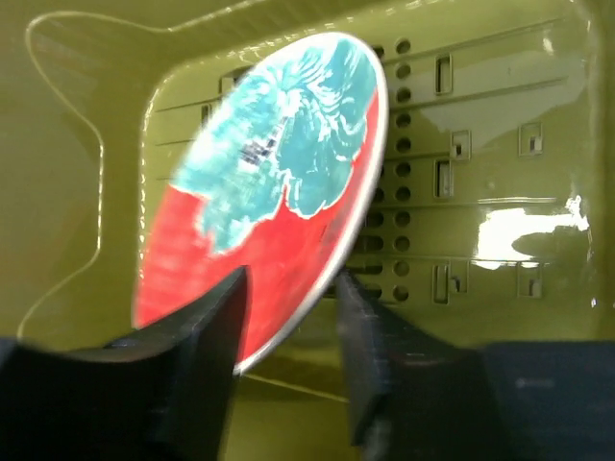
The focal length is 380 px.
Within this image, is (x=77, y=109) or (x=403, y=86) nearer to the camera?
(x=403, y=86)

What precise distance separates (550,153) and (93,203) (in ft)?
1.10

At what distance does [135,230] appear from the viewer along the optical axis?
0.34m

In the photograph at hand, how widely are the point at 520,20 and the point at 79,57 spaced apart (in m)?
0.30

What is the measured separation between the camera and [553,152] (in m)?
0.20

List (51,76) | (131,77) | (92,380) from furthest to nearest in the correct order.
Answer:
(131,77) > (51,76) > (92,380)

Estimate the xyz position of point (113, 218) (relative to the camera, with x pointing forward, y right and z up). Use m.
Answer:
(0.330, -0.171, 0.016)

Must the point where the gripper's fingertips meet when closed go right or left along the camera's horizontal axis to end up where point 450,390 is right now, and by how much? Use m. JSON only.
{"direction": "right", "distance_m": 0.022}

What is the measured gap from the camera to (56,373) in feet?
0.13

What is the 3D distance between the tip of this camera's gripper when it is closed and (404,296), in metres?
0.12

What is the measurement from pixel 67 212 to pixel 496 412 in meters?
0.34

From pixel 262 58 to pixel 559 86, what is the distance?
0.21m

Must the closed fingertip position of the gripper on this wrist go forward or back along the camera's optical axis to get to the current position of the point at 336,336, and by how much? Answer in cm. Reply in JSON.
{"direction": "forward", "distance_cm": 11.5}

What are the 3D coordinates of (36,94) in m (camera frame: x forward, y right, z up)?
(0.272, -0.199, 0.104)

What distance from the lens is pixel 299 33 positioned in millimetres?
282

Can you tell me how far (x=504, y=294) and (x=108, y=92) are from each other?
1.093ft

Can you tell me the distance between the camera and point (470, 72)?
0.23m

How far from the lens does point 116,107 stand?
32.1 cm

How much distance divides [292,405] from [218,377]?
0.422ft

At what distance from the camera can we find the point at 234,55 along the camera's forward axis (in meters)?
0.31

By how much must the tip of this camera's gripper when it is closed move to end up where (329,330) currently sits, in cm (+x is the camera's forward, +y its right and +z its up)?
(11.9, 2.1, -5.1)

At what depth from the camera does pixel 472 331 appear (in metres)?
0.22

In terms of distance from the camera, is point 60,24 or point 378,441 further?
point 60,24

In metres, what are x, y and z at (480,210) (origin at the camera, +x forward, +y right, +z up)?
(0.222, 0.103, 0.015)

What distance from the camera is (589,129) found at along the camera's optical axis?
0.20m

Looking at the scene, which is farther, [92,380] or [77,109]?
[77,109]

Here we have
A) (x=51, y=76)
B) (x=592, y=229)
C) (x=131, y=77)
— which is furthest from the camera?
(x=131, y=77)
